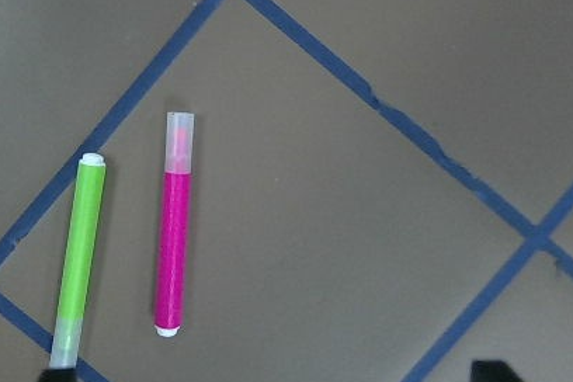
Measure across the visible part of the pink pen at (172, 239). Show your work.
Actual span ≈ 13.4 cm
Edge pixels: (166, 336), (180, 112)
Span in the image = √((180 − 166)² + (336 − 112)²) = 224 px
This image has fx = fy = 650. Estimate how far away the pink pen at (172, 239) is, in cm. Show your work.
Depth = focal length × actual span ÷ span in the image = 650 × 13.4 ÷ 224 = 38.9 cm
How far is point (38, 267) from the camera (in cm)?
39.5
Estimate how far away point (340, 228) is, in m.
0.393
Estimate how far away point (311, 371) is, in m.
0.399
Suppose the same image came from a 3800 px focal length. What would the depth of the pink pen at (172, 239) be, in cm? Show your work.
Depth = focal length × actual span ÷ span in the image = 3800 × 13.4 ÷ 224 = 227.3 cm
